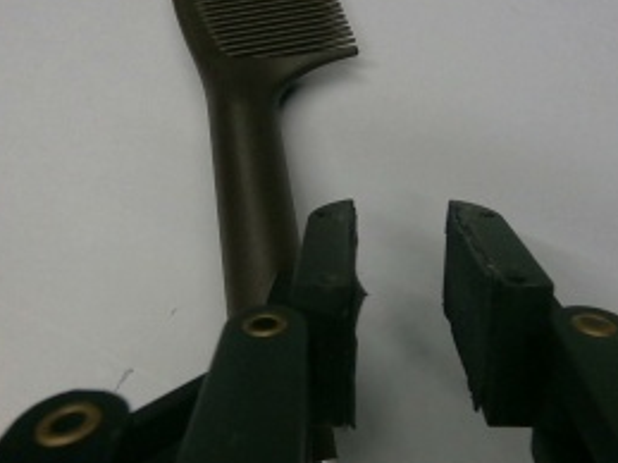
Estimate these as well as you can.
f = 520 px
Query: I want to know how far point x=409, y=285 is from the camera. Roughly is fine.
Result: Point x=409, y=285 sits about 5 inches away.
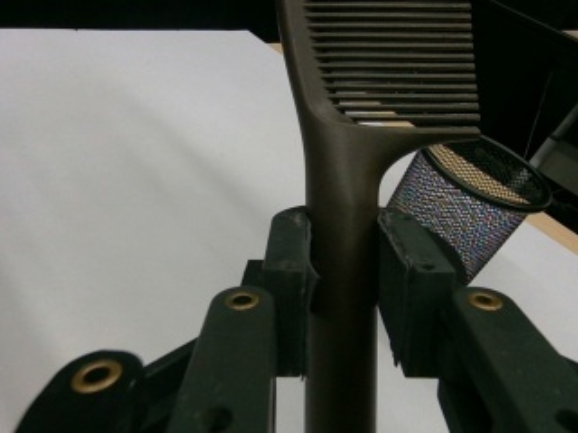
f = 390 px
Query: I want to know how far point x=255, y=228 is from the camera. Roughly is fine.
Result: Point x=255, y=228 sits about 11 inches away.
